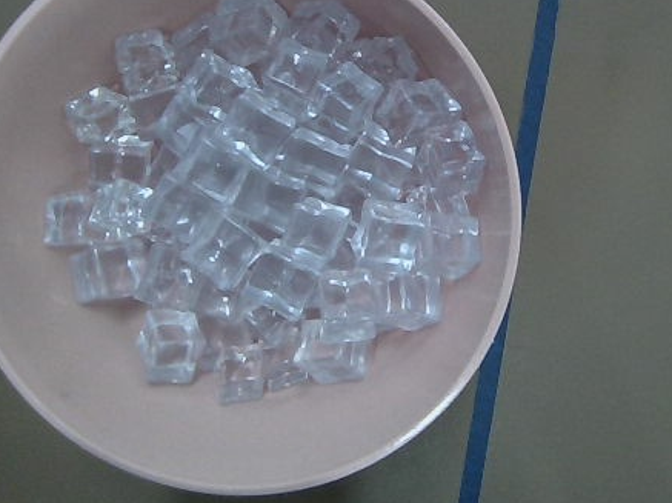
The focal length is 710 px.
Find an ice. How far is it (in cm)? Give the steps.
Pixel: (169, 339)
Endpoints: (170, 309), (170, 382)
Span in pixels = 382 - 309 = 73 px
Physical span ≈ 3.0 cm
Distance from the camera = focal length * physical span / span in pixels = 710 * 3.0 / 73 = 29.2 cm
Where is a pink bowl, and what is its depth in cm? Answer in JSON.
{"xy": [68, 354], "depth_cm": 28.0}
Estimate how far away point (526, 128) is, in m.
0.339
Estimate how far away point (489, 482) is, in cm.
35.4
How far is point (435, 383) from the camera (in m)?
0.267
